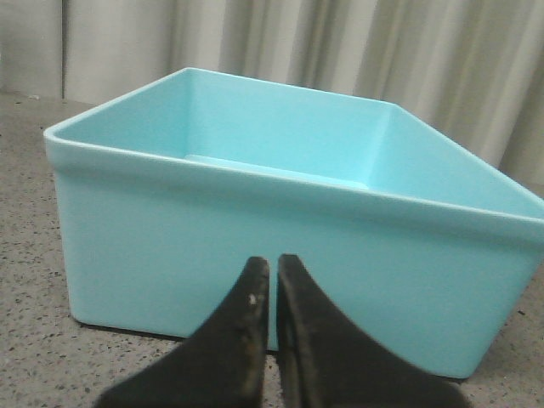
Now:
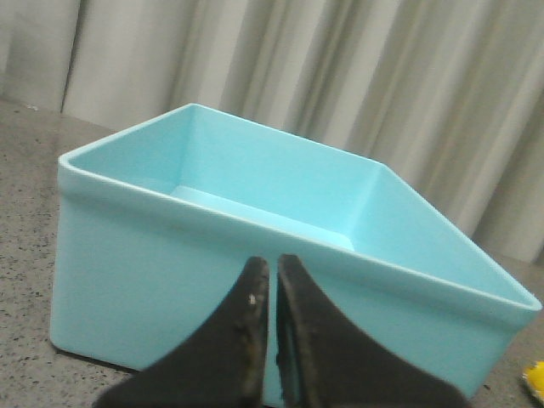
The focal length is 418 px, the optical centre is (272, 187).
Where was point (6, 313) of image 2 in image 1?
[27, 295]
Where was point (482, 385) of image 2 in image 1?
[515, 312]
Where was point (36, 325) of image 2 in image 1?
[57, 303]
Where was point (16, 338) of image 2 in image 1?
[39, 318]
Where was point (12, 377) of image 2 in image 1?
[39, 355]
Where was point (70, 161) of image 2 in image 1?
[56, 133]
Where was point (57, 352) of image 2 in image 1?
[80, 326]
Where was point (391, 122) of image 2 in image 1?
[399, 60]
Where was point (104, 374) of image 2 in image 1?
[129, 341]
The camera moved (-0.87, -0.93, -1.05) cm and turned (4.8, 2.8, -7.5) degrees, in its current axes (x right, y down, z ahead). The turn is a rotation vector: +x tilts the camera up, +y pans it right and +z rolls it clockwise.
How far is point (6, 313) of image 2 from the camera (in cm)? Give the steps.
In image 1: (27, 295)
Lens distortion: small
With the camera's turn undone = (27, 295) rotated by (-4.8, -2.8, 7.5) degrees = (-23, 301)
Shift in x = -23 - 6 = -29 px
Pixels from centre = -23 - 272 = -295 px
Depth = (focal length * move right - pixels from centre * move ahead) / shift = (418 * (-0.87) - (-295) * (-1.05)) / (-29) = (-363.66 - 309.75) / (-29) = -673.41 / (-29) = 23.2 cm
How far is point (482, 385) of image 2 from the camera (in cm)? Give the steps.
In image 1: (515, 312)
Lens distortion: small
With the camera's turn undone = (515, 312) rotated by (-4.8, -2.8, 7.5) degrees = (475, 377)
Shift in y = 377 - 385 = -8 px, too small to triangulate
Depth by eye: about 32.3 cm
